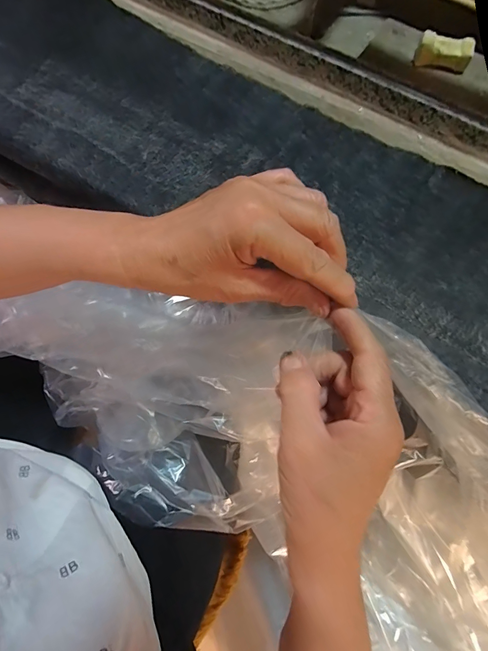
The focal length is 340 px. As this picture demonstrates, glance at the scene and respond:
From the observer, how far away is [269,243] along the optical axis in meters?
0.181

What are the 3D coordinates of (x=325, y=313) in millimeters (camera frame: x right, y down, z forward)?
(51, -7, 215)

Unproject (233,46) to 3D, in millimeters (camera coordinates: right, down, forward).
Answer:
(-11, -305, 372)

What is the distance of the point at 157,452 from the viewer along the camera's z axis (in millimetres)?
364

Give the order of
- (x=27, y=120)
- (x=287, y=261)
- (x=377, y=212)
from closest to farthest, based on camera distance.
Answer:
(x=287, y=261)
(x=377, y=212)
(x=27, y=120)

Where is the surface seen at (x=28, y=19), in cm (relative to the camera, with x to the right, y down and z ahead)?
(-24.4, -34.6, 38.4)

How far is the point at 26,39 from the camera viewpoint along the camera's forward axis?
0.377m

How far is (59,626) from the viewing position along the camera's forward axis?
20.9 cm

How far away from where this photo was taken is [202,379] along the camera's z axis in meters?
0.388

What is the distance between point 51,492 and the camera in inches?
11.52

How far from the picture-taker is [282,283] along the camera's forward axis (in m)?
0.209

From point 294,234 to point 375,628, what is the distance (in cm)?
62.9

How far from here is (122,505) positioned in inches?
13.76

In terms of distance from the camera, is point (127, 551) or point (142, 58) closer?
point (127, 551)

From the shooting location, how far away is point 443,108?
0.315m

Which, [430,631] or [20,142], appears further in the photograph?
[430,631]

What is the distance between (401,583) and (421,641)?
0.080 meters

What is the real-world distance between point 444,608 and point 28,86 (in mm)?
811

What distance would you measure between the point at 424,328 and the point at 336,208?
0.437ft

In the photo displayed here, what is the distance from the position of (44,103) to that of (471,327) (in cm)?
46.7

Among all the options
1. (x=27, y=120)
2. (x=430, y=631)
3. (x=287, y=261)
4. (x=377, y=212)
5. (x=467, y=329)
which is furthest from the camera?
(x=430, y=631)

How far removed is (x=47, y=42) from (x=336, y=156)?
34.6 cm

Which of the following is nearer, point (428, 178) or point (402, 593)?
point (428, 178)
